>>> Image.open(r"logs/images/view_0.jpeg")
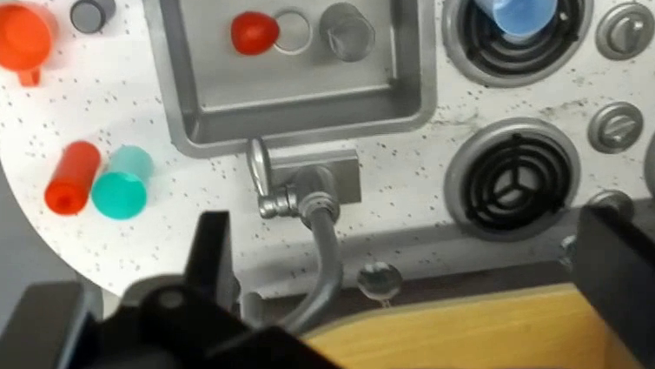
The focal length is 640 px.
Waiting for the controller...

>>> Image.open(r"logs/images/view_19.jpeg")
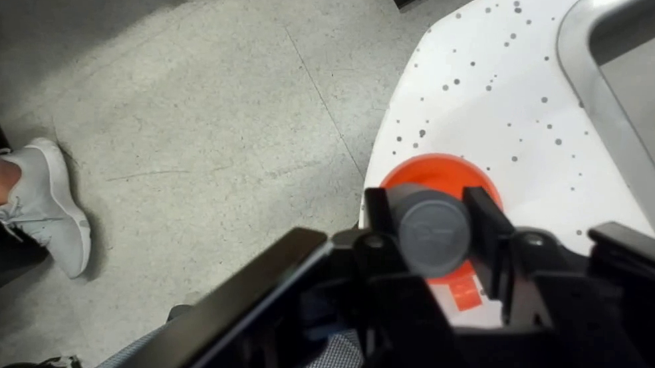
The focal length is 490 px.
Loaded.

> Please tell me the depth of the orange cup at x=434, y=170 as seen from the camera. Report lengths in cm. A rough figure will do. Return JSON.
{"estimate_cm": 21}
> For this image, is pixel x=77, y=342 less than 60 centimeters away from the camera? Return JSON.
{"estimate": false}
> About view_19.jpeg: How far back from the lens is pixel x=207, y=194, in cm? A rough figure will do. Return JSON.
{"estimate_cm": 84}
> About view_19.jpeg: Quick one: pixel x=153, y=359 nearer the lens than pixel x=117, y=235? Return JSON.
{"estimate": true}
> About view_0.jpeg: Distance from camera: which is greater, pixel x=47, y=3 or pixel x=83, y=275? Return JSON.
{"estimate": "pixel x=83, y=275"}
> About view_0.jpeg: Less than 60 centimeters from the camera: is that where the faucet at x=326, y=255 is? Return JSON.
{"estimate": true}
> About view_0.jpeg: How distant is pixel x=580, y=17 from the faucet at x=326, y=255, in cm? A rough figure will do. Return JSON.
{"estimate_cm": 30}
